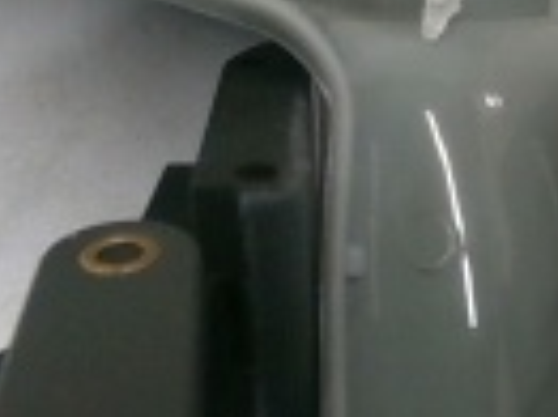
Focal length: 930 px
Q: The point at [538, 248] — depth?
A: 8.9 centimeters
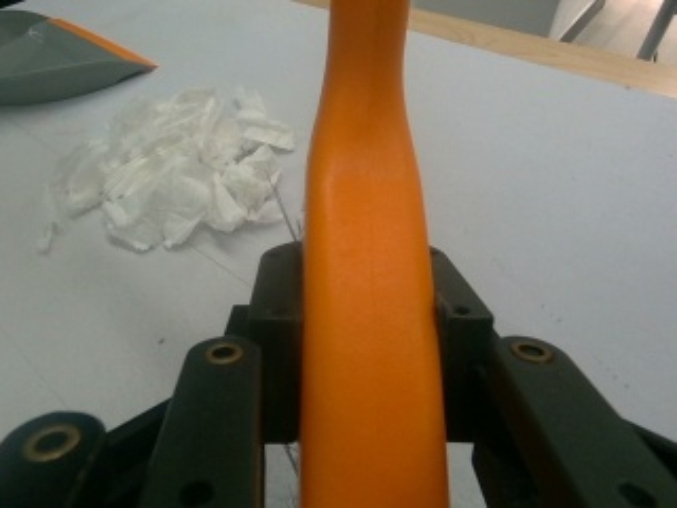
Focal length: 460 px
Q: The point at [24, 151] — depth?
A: 30.2 centimeters
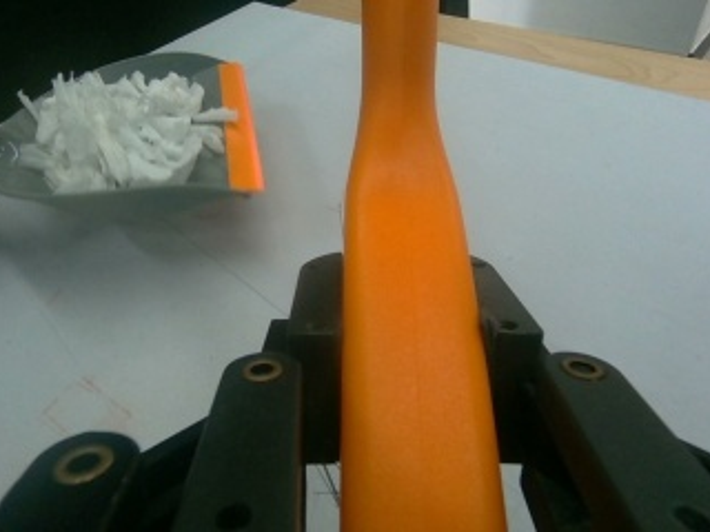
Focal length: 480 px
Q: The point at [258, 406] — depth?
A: 6.3 centimeters
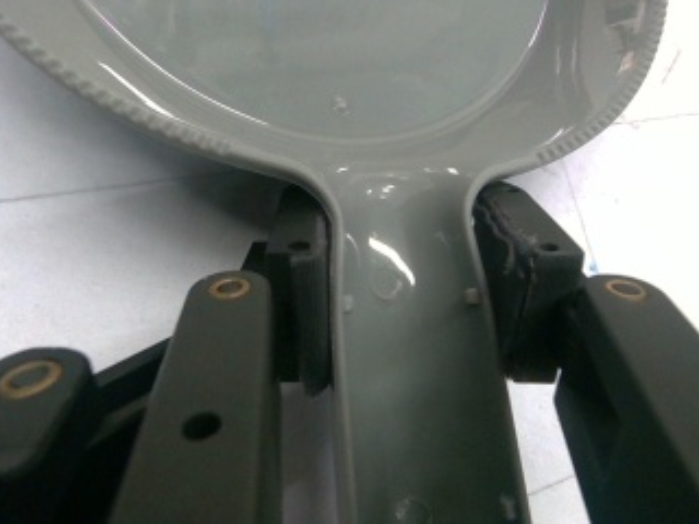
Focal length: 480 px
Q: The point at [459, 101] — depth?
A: 12.6 centimeters
